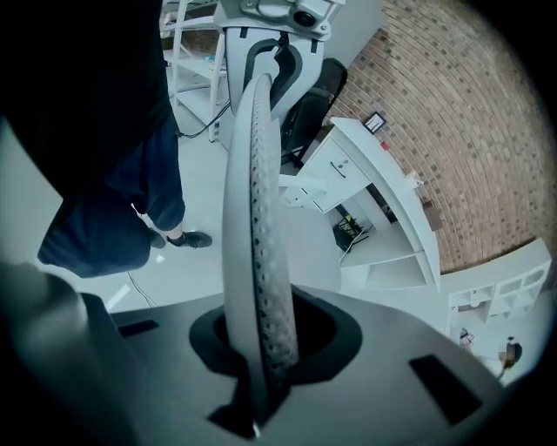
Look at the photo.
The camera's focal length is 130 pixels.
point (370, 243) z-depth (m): 0.996
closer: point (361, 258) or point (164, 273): point (164, 273)
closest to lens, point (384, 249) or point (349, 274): point (384, 249)
